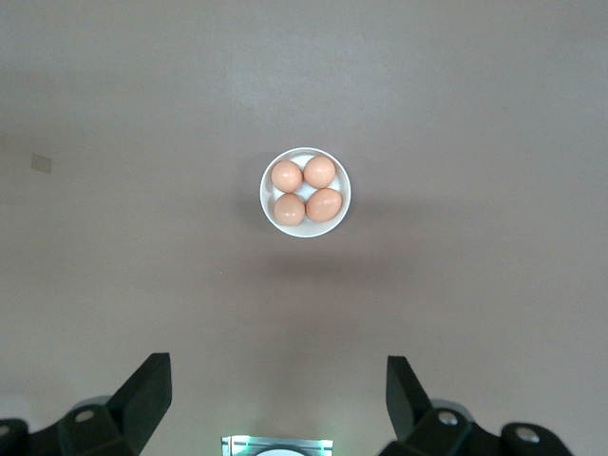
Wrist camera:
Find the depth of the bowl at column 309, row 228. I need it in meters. 0.51 meters.
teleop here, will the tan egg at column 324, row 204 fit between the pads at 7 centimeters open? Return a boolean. True
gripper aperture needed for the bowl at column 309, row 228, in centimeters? 12 centimeters.
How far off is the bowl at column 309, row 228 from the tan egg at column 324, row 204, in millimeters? 40 millimeters.
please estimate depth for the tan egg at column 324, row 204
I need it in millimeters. 490 millimeters.
